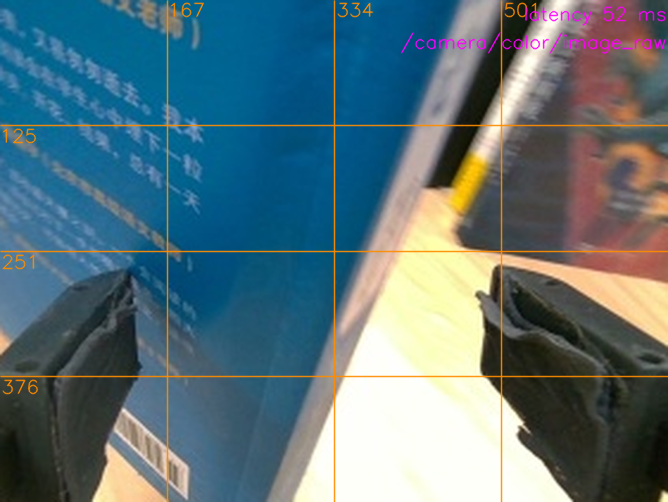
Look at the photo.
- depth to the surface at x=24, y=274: 0.157 meters
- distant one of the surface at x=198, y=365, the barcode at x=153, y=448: The barcode at x=153, y=448
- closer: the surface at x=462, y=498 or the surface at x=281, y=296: The surface at x=281, y=296
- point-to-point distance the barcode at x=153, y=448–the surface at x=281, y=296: 0.096 meters
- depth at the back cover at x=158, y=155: 0.094 meters
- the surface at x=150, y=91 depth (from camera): 0.087 meters
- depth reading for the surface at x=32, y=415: 0.059 meters
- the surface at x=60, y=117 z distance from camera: 0.106 meters
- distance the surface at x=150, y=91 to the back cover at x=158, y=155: 0.012 meters
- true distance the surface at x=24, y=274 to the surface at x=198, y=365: 0.086 meters
